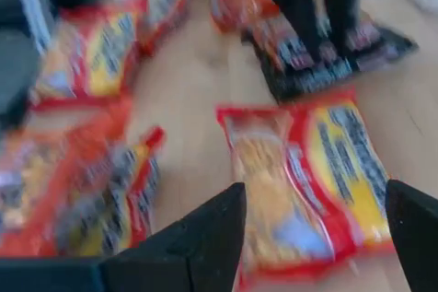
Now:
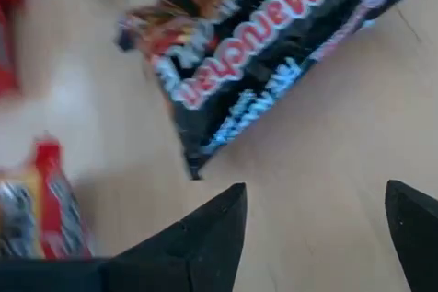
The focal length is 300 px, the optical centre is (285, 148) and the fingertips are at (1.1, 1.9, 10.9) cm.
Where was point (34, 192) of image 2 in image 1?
[139, 158]
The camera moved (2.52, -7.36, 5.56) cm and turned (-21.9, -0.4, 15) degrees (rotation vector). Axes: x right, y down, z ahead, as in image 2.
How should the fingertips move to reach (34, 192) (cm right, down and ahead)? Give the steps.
Same point in image 1: (139, 158)
Lens distortion: small
With the camera's turn undone = (139, 158) rotated by (21.9, 0.4, -15) degrees = (129, 81)
Shift in y = 81 − 192 = -111 px
Pixels from centre = 81 − 148 = -67 px
Depth = (focal length × move down − pixels from centre × move ahead) / shift = (300 × (-7.36) − (-67) × 5.56) / (-111) = (-2208 − (-372.52)) / (-111) = -1835.48 / (-111) = 16.5 cm
Right of the camera ≈ -14.0 cm
Down from the camera ≈ 2.4 cm
Offset = (right, down, depth) − fingertips = (-14.0, 2.4, 16.5) − (1.1, 1.9, 10.9) = (-15.1, 0.5, 5.6) cm
Is that point where the fingertips would close? no
